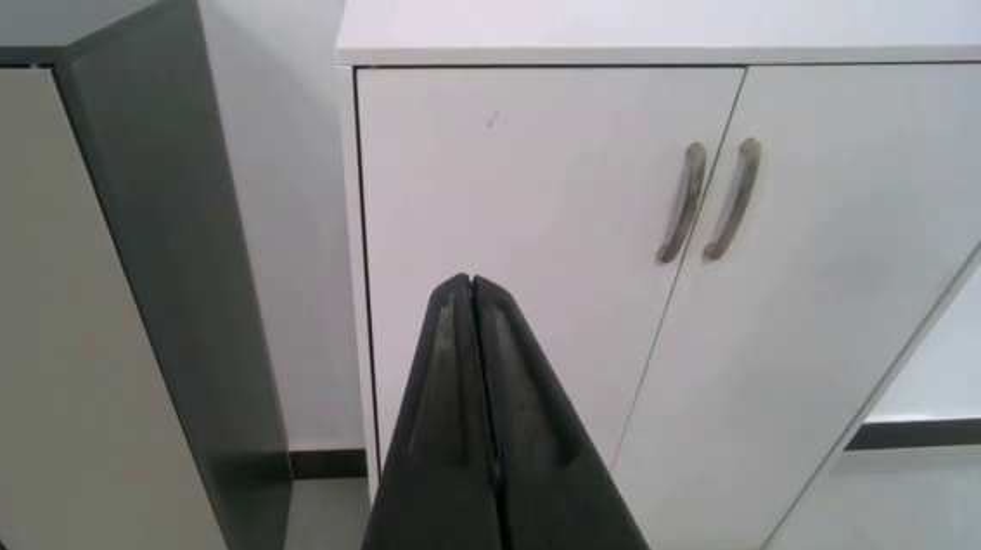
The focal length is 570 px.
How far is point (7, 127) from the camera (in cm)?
32.6
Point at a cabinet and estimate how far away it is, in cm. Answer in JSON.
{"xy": [549, 208], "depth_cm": 37.5}
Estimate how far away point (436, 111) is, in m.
0.329
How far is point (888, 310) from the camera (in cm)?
44.9
